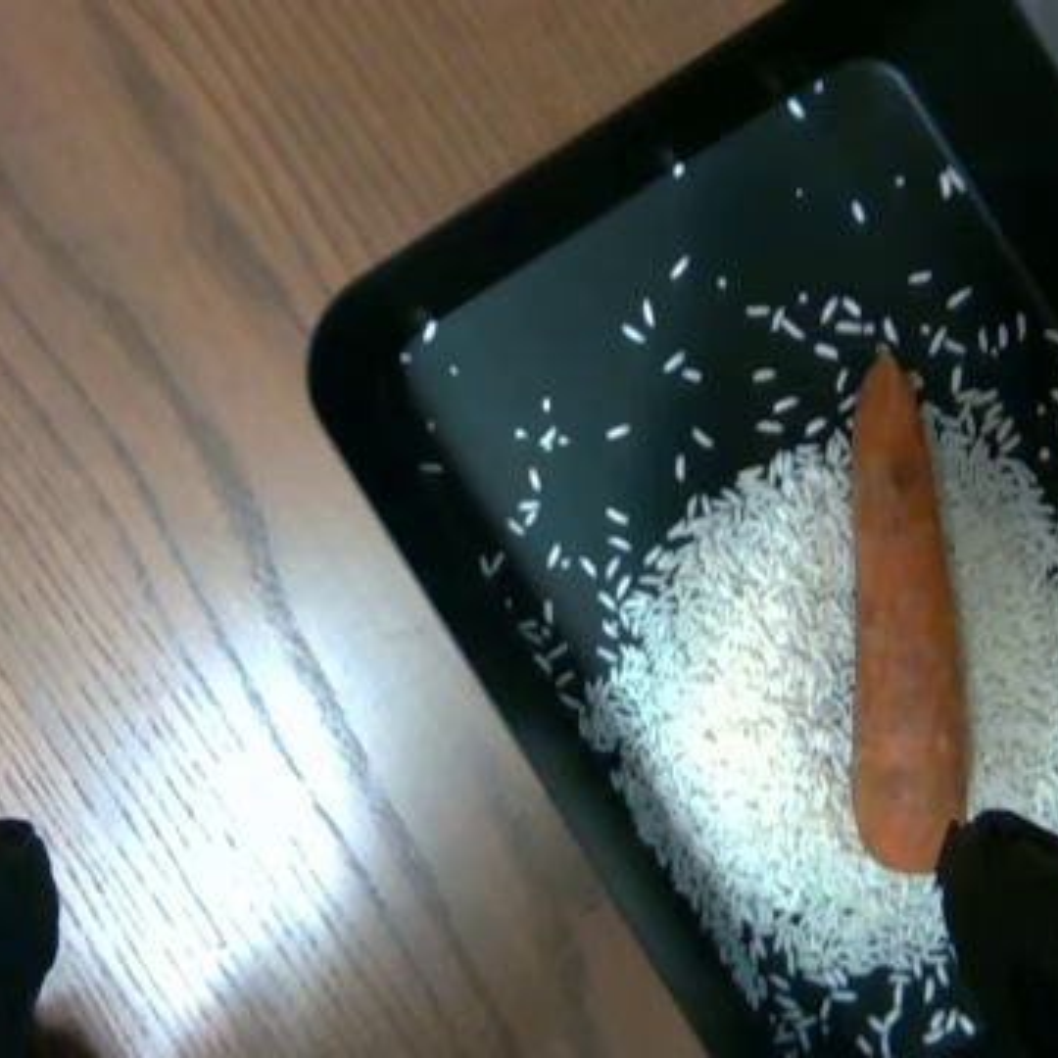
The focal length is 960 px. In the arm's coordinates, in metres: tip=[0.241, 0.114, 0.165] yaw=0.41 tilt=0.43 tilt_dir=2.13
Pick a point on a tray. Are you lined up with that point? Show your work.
Tray: at (495, 351)
Where the gripper would land: (529, 635)
Offset right in the image ≈ -0.011 m
Offset up in the image ≈ 0.078 m
Image right, in the arm's axes = (cos(yaw), sin(yaw)) = (cos(0.41), sin(0.41)) = (0.917, 0.399)
Image up, in the arm's axes = (-sin(yaw), cos(yaw)) = (-0.399, 0.917)
Move = offset right · image right + offset up · image up = -0.011 · (0.917, 0.399) + 0.078 · (-0.399, 0.917) = (-0.041, 0.067) m
Goal = tip + move = (0.241, 0.114) + (-0.041, 0.067) = (0.200, 0.181) m
Distance to move = √((-0.041)² + 0.067²) = 0.079 m
Lined up (within 0.02 m)? 0.079 ≥ 0.02, so no
